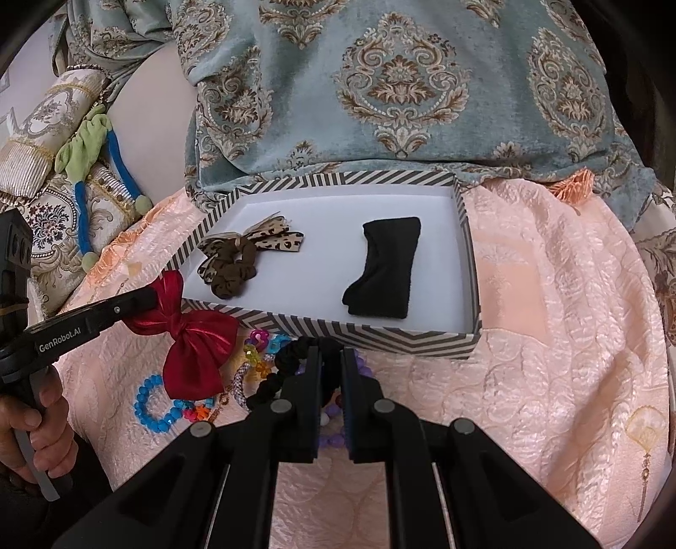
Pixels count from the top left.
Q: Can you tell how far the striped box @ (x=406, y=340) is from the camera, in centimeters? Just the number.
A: 16.2
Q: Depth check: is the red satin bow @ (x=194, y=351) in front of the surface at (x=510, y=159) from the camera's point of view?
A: yes
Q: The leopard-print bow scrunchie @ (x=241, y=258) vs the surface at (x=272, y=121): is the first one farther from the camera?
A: no
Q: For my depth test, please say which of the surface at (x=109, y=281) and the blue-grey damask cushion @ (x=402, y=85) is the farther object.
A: surface at (x=109, y=281)
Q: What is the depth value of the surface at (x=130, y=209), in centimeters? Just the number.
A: 66.5
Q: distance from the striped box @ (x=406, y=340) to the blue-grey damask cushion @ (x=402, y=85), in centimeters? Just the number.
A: 37.0
